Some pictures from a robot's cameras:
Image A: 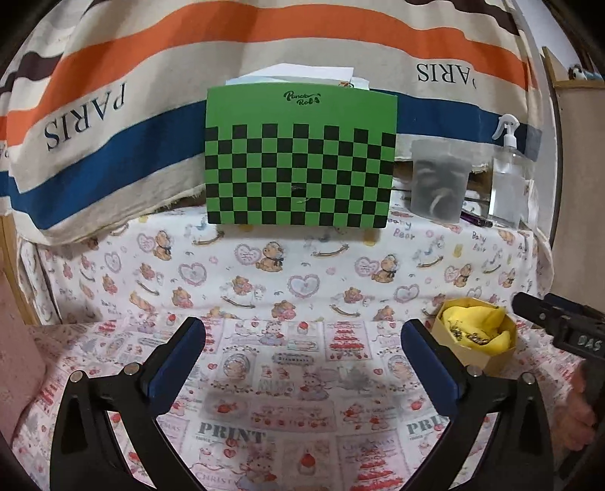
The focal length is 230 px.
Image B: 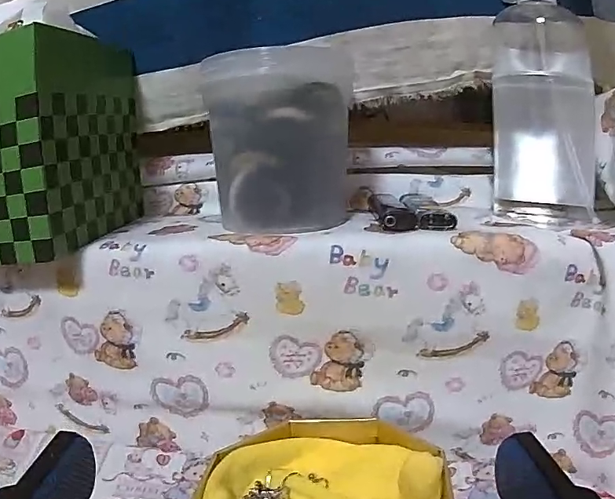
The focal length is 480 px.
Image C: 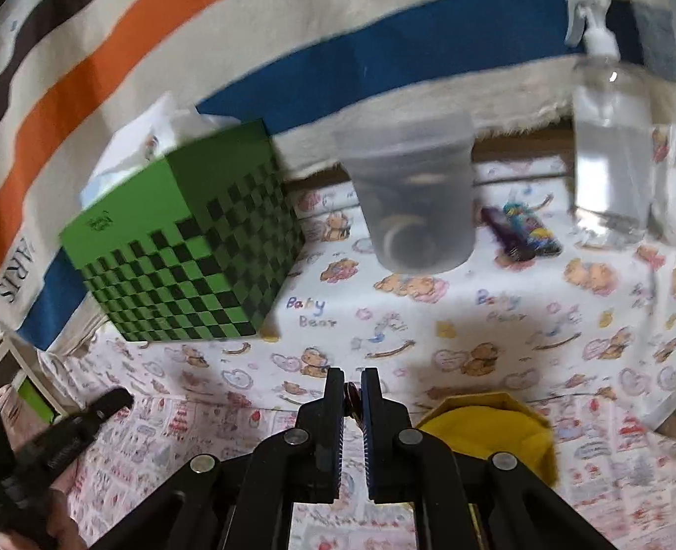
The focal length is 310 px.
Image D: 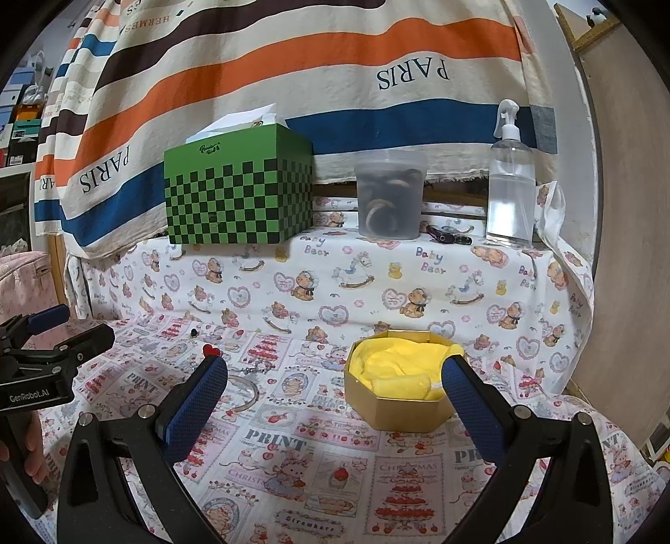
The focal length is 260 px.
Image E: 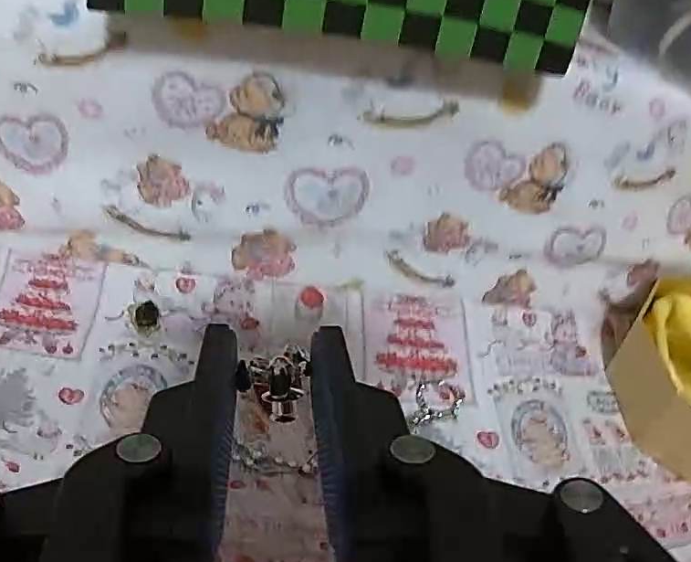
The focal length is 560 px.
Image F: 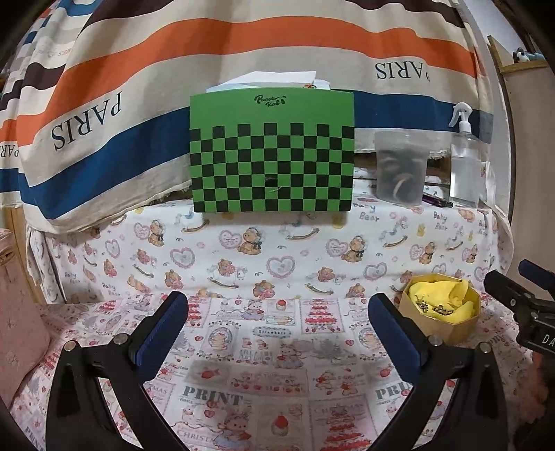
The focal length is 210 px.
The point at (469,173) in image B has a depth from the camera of 14.4 inches.
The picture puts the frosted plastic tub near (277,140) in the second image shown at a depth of 10.4 inches.
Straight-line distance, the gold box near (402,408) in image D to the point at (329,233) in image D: 8.9 inches.
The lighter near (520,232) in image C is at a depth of 7.9 inches.
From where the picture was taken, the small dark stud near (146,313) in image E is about 9.6 inches away.
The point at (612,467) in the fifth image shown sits 9.2 inches from the camera.
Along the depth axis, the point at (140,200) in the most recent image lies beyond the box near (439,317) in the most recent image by 2.8 inches.
